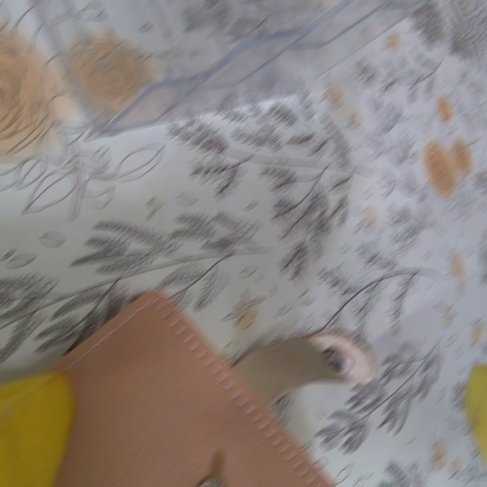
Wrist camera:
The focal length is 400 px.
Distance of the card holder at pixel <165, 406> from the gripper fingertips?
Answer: 1.2in
